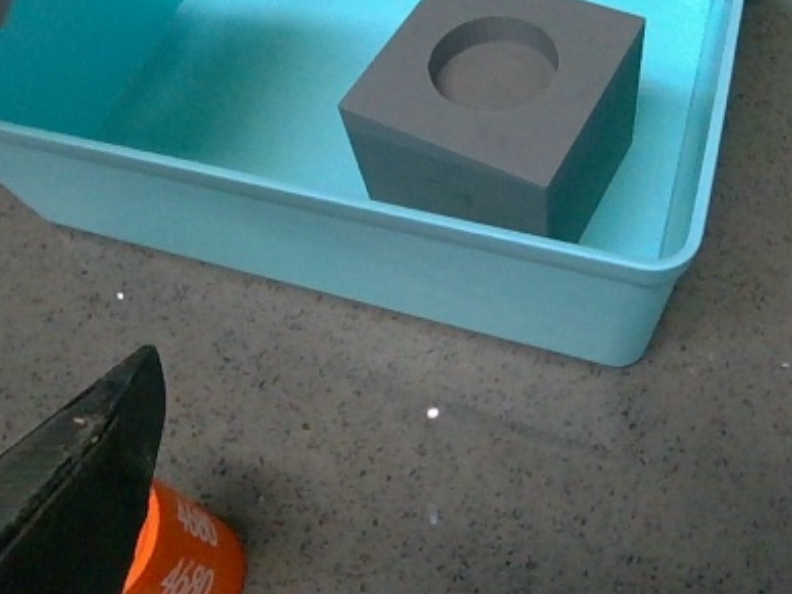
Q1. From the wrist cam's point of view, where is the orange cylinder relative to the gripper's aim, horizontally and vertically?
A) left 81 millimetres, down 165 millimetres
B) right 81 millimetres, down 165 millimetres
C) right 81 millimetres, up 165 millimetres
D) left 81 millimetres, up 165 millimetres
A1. A)

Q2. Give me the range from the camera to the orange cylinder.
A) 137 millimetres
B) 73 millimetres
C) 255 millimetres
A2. C)

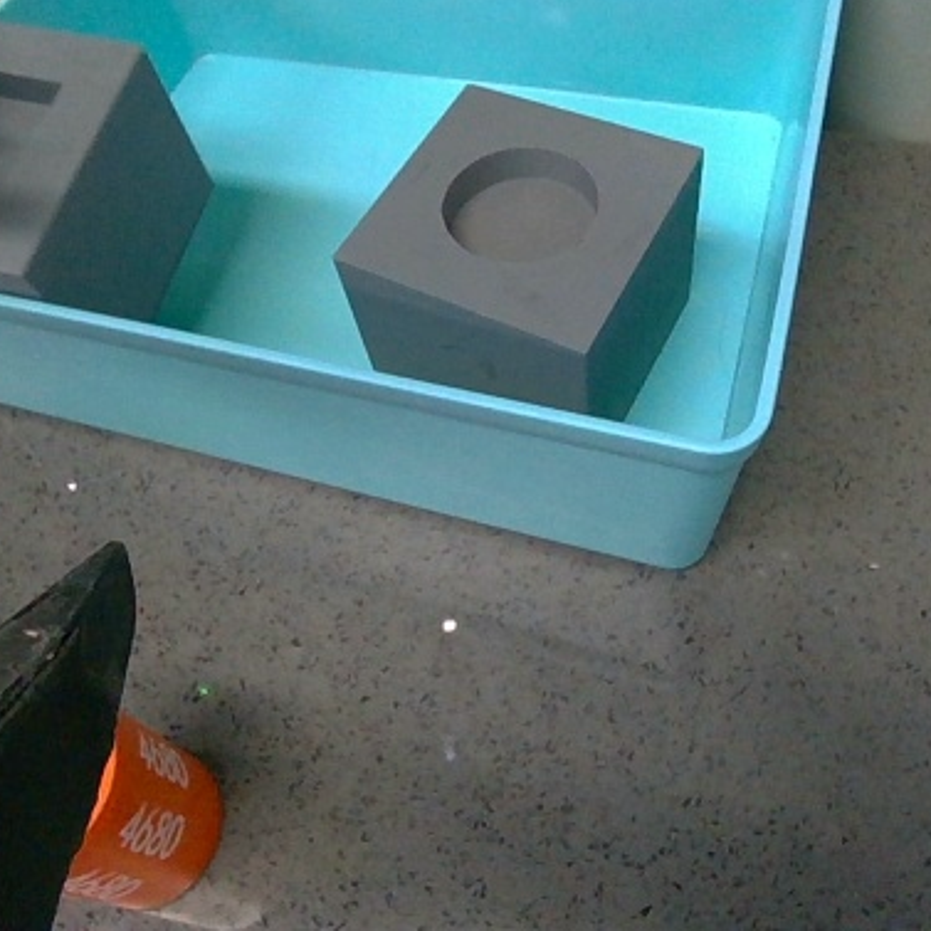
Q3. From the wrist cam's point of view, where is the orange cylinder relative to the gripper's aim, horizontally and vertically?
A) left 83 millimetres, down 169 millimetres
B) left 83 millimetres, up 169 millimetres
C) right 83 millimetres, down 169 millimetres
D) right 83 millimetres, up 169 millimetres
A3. A)

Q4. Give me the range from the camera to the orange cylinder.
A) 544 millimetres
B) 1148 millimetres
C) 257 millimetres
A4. C)

